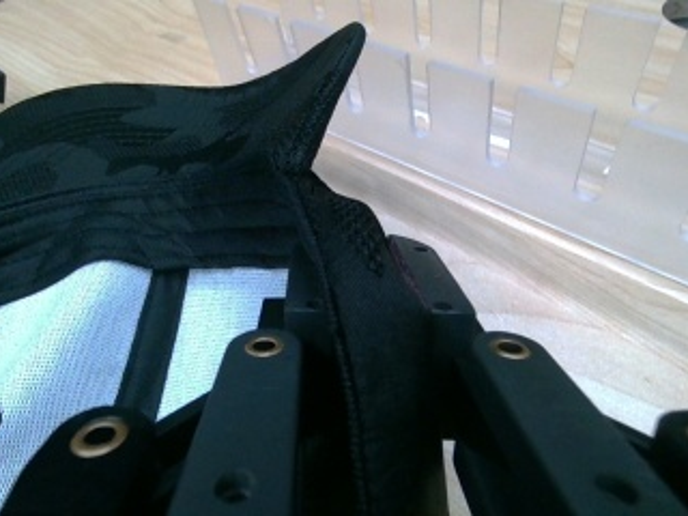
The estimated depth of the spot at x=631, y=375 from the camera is 18 cm.
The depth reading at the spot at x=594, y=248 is 21 cm.
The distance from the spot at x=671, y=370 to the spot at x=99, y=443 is 20 cm.
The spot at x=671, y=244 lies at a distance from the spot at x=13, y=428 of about 26 cm.
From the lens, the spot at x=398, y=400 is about 7 cm away.
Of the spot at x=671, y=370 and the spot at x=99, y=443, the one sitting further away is the spot at x=671, y=370.
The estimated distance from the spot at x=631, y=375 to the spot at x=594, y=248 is 6 cm.
